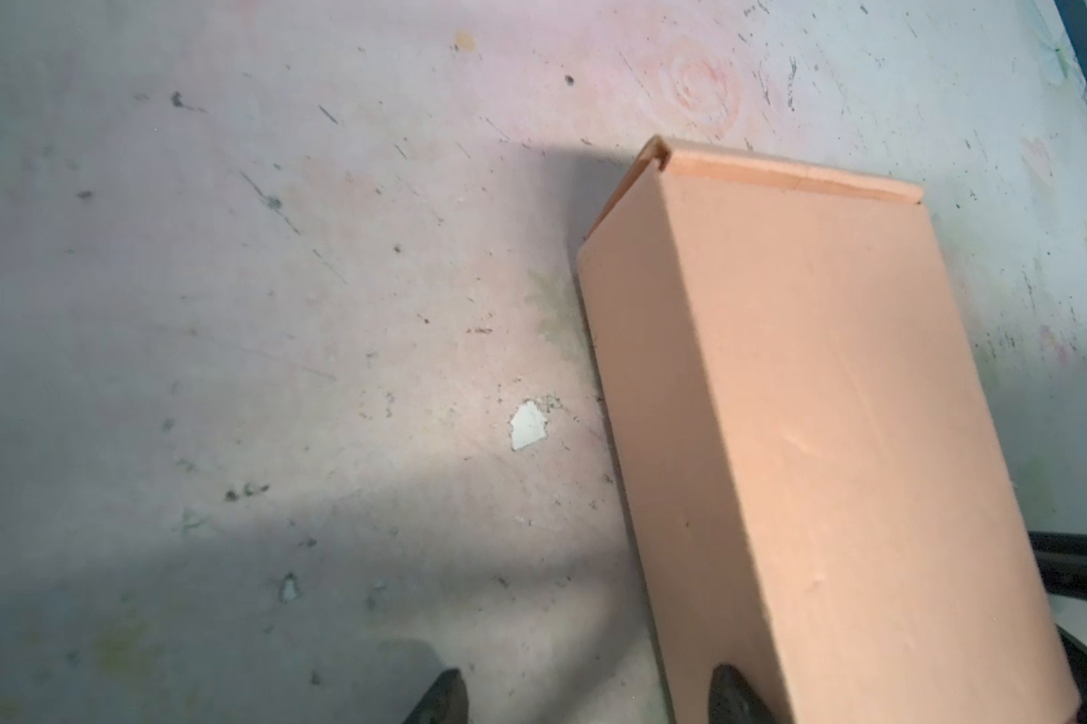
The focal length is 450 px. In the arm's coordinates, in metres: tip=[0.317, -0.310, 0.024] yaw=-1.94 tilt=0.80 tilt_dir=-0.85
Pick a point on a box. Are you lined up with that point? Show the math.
Box: pixel (837, 552)
Spot straight below the gripper: (550, 669)
Gap right in the image ≈ 0.050 m
Gap up in the image ≈ 0.025 m
Image right, in the arm's axes = (cos(yaw), sin(yaw)) = (cos(-1.94), sin(-1.94)) = (-0.361, -0.933)
Image up, in the arm's axes = (-sin(yaw), cos(yaw)) = (0.933, -0.361)
Move = gap right * image right + gap up * image up = 0.050 * (-0.361, -0.933) + 0.025 * (0.933, -0.361) = (0.005, -0.056) m
Goal = tip + move = (0.317, -0.310) + (0.005, -0.056) = (0.322, -0.366) m
Distance to move = sqrt(0.005^2 + (-0.056)^2) = 0.056 m
Lined up (within 0.02 m)? 0.056 >= 0.02, so no
